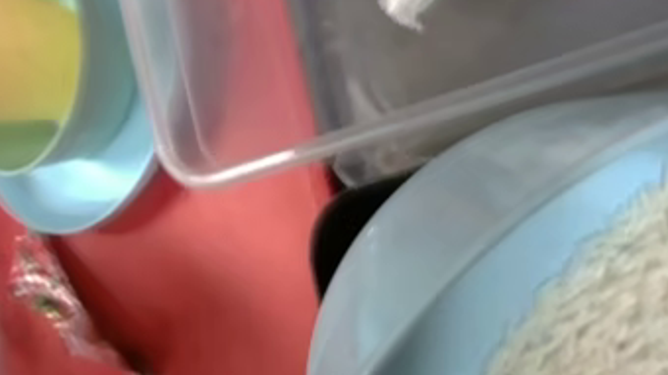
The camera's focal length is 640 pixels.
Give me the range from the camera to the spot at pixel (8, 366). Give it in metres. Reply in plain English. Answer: The spot at pixel (8, 366) lies at roughly 0.407m from the camera.
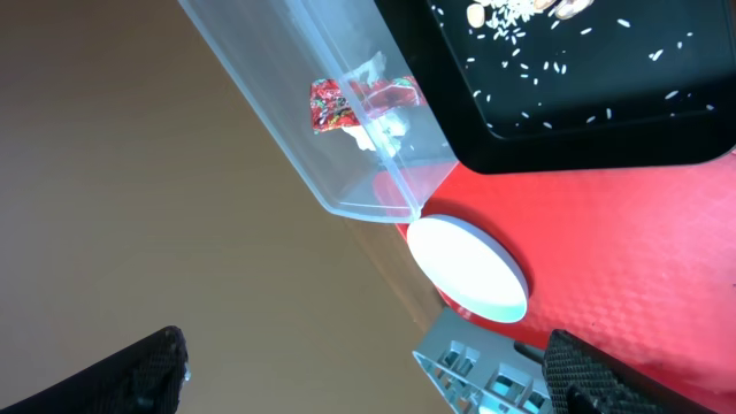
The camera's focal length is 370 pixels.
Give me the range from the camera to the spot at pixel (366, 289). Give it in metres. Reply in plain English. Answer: The spot at pixel (366, 289) lies at roughly 0.780m from the camera.
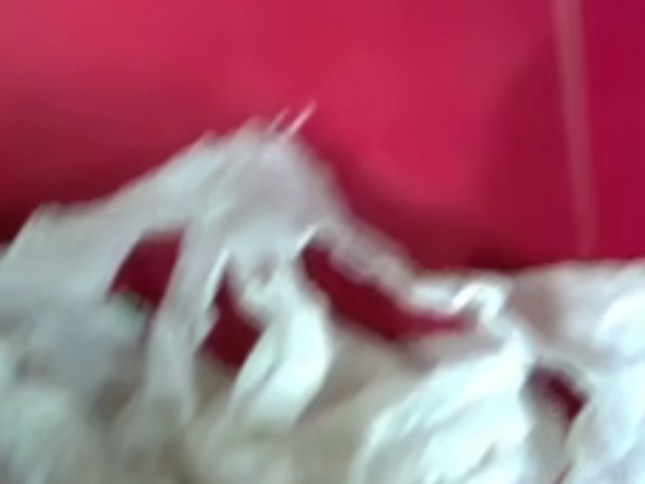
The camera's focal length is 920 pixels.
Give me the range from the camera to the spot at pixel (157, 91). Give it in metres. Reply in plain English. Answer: The spot at pixel (157, 91) lies at roughly 0.148m from the camera.
